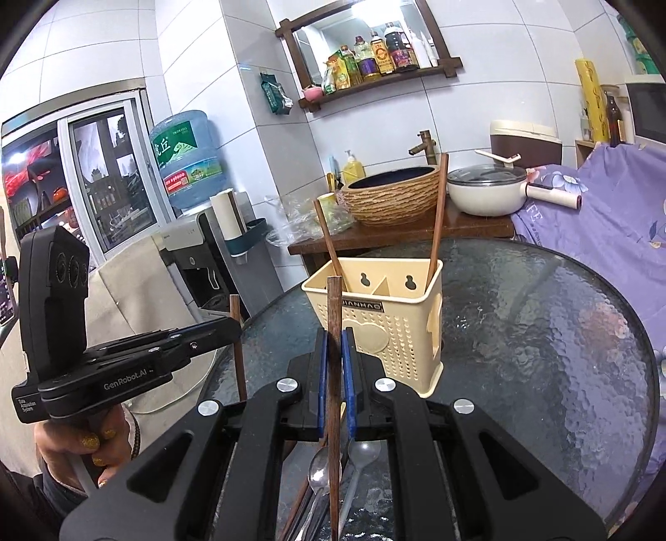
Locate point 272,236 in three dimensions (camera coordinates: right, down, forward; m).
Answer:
(-0.236, -0.127, 0.982)

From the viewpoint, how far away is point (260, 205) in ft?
3.28

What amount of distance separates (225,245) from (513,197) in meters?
0.96

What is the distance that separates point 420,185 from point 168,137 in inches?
35.77

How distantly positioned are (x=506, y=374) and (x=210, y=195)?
103.8 cm

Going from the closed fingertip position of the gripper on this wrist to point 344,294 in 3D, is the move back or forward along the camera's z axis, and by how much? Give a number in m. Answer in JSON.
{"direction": "forward", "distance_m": 0.114}

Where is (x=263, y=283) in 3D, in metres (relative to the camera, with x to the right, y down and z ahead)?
(-0.298, 0.066, 1.080)

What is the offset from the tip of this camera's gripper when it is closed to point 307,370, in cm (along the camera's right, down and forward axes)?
(-1.0, 0.0, -4.2)

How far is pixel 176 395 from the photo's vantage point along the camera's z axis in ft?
3.01

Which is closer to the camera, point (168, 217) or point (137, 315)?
point (137, 315)

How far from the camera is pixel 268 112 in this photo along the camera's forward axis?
88.0 cm

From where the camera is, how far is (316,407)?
7.1 cm

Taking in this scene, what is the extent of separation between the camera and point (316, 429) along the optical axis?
0.211 ft

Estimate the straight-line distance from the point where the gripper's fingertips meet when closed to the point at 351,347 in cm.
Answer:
2.6

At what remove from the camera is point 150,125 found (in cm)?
84.6

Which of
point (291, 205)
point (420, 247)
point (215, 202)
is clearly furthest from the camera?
point (291, 205)

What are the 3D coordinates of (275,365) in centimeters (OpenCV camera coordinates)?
(-9.6, 16.4, 40.4)

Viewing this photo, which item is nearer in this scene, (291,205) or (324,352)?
(324,352)

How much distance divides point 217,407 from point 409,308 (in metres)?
0.18

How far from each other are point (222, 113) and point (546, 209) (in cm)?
119.5

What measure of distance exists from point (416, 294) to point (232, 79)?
1025 millimetres

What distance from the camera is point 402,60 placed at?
724 mm

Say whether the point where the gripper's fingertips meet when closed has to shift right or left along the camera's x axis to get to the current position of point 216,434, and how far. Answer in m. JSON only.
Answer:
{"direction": "left", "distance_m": 0.033}

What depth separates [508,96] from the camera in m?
0.70

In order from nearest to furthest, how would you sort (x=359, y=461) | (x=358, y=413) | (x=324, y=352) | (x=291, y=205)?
1. (x=358, y=413)
2. (x=324, y=352)
3. (x=359, y=461)
4. (x=291, y=205)

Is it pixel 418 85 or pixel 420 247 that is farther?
pixel 418 85

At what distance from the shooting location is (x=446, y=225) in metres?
0.70
